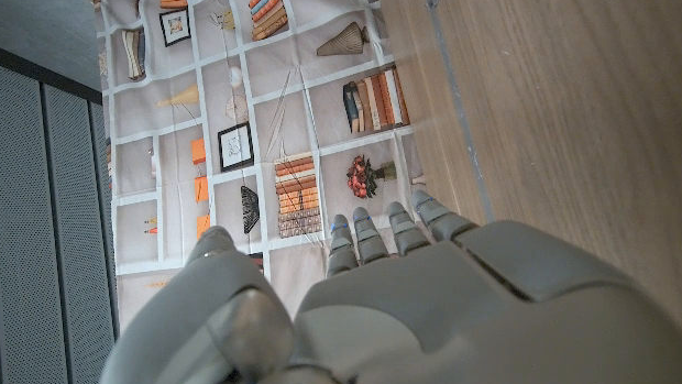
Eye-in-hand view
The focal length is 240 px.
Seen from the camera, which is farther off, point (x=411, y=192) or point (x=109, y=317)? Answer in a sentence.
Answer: Between point (x=109, y=317) and point (x=411, y=192), the one that lies farther from the camera is point (x=109, y=317).
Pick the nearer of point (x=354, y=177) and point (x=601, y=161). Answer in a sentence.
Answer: Point (x=354, y=177) and point (x=601, y=161) differ in depth, and the closer of them is point (x=601, y=161).
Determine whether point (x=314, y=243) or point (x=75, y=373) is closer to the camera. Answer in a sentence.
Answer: In the comparison between point (x=314, y=243) and point (x=75, y=373), the closer to the camera is point (x=314, y=243).
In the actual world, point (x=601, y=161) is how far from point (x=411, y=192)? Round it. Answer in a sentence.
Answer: The distance from point (x=601, y=161) to point (x=411, y=192) is 42 centimeters.
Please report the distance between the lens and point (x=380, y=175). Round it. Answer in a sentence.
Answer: In this image, the depth of point (x=380, y=175) is roughly 58 centimeters.
